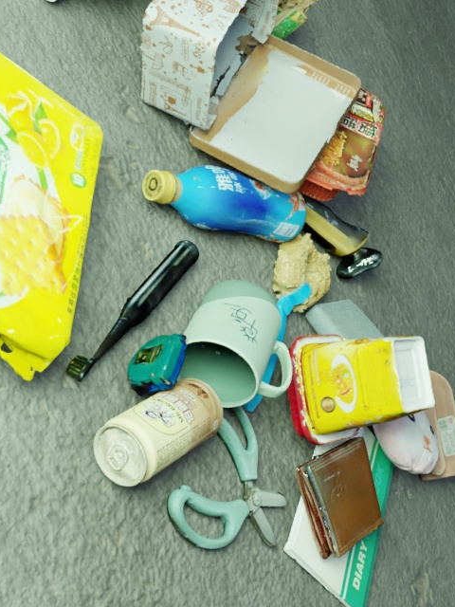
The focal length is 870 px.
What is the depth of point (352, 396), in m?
0.849
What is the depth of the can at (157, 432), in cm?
74.8
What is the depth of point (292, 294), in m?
0.926
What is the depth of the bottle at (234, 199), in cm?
90.5
